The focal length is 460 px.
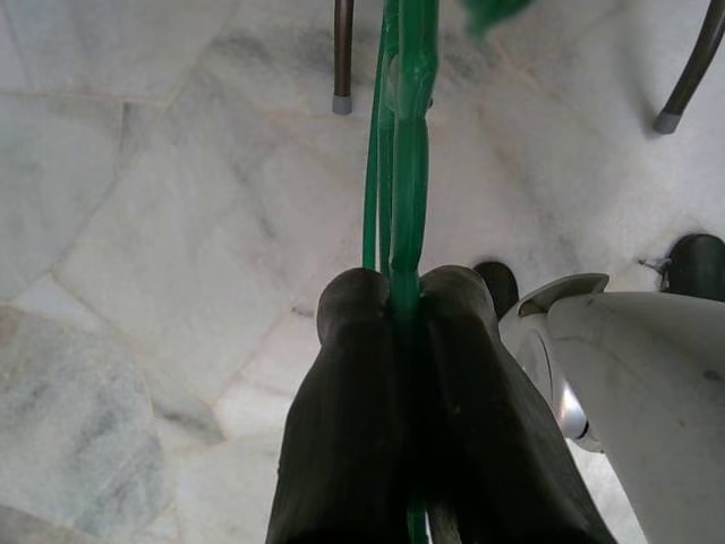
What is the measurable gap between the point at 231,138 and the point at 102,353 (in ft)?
1.234

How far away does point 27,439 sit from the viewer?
71.2 cm

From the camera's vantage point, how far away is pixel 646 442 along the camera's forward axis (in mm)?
185

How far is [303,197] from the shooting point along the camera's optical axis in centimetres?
62.1

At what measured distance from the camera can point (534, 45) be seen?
561 mm

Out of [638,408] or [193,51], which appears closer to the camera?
[638,408]

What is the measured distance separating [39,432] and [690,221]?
3.216ft

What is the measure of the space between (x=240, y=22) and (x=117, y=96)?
20.7 centimetres

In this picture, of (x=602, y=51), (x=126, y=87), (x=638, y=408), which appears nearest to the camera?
(x=638, y=408)

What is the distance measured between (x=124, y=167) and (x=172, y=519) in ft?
1.758

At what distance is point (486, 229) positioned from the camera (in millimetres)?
597

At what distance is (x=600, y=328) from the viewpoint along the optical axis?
0.734 feet

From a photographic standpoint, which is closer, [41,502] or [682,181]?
[682,181]

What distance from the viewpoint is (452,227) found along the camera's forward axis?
601 millimetres

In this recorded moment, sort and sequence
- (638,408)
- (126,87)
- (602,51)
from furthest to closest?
(126,87) > (602,51) > (638,408)

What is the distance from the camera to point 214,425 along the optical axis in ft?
2.213

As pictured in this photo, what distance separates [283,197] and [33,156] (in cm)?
38.8

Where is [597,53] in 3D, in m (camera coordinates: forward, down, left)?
(0.554, -0.271, -0.284)

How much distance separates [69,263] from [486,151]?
0.621m

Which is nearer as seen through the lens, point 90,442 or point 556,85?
point 556,85

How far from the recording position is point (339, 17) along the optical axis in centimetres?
50.5

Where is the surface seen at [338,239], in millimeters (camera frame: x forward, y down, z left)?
(621, -48, 36)

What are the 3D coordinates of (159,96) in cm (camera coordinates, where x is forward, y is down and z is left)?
(63.2, -24.9, 28.8)
